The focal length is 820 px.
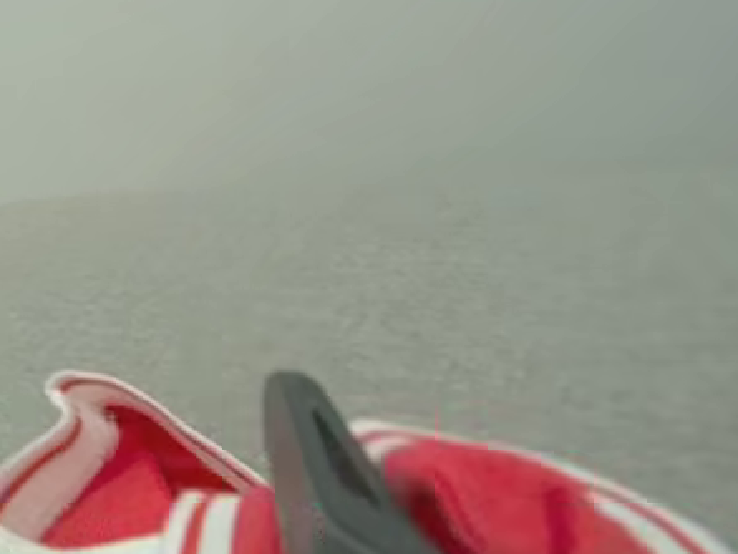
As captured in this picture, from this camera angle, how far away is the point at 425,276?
1.097 ft

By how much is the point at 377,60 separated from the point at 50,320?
40.5 cm

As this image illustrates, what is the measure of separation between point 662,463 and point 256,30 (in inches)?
22.51

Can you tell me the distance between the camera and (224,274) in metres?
0.37

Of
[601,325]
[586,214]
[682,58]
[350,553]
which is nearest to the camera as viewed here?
[350,553]

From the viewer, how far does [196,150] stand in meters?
0.82

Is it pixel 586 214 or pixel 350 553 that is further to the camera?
pixel 586 214

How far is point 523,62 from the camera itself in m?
0.65

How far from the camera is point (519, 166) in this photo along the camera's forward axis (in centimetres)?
70.3

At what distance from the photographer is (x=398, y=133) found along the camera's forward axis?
28.52 inches

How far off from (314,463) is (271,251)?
294 mm

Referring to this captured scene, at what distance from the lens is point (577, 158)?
68.0 cm

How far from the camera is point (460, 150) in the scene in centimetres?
71.3

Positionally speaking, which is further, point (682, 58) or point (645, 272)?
point (682, 58)

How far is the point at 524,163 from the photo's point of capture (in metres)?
0.70

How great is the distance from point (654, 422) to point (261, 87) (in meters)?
0.57

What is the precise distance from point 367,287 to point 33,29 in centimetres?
63.6

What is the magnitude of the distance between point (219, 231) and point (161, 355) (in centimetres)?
10.2

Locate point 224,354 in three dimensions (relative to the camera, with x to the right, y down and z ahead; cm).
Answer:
(-5.5, 2.9, 31.8)

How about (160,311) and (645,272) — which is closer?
(645,272)

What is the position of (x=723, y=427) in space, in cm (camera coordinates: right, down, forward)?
(8.8, 3.9, 24.1)

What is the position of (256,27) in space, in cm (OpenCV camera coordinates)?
(-9.6, -21.2, 71.2)

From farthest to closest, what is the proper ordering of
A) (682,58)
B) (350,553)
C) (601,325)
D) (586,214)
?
(682,58), (586,214), (601,325), (350,553)
